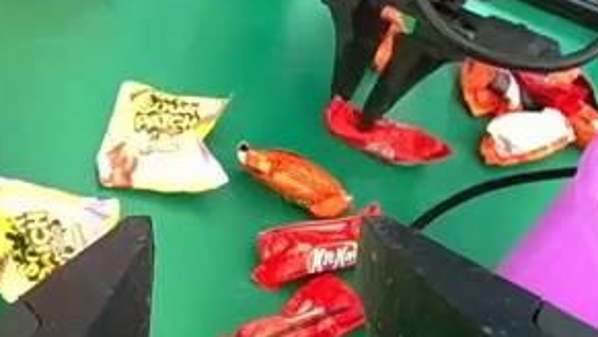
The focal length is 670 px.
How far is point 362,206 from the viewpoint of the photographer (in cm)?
42.7

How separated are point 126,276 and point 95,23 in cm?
39.5

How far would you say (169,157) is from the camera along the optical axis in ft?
1.219

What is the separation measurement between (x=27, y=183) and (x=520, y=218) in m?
0.316

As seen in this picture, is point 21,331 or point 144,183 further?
point 144,183

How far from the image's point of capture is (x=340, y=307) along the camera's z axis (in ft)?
1.160

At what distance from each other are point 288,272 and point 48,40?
0.712 feet

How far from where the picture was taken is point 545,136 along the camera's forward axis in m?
0.507

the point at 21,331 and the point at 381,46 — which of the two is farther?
the point at 381,46

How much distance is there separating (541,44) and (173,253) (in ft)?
0.723

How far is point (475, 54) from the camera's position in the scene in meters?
0.355

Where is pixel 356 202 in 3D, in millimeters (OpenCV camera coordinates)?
(33, 20, 426)

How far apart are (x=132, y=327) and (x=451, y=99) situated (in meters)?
0.463

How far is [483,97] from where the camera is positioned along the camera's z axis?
0.519 metres

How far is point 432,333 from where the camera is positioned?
0.082 m

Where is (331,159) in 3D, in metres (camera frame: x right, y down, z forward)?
(0.019, -0.006, 0.441)

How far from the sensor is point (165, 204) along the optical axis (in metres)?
0.371

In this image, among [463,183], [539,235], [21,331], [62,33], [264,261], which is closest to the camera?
[21,331]

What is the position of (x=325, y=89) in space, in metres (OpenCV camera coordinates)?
(0.017, -0.057, 0.483)

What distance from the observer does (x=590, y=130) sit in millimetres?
531

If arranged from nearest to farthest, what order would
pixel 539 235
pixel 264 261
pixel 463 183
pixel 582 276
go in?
pixel 582 276
pixel 539 235
pixel 264 261
pixel 463 183

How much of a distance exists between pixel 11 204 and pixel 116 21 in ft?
0.603

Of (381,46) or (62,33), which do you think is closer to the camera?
(62,33)
